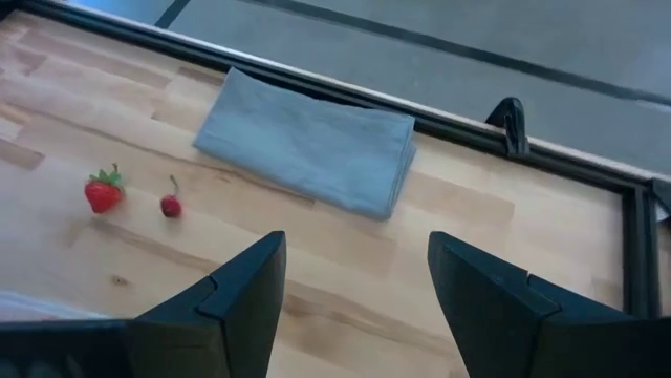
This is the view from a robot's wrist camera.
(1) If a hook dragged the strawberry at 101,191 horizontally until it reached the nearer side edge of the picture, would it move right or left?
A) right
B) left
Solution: B) left
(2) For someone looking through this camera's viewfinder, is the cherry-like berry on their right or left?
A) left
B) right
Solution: A) left
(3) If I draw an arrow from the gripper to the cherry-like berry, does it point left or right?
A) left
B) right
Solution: A) left
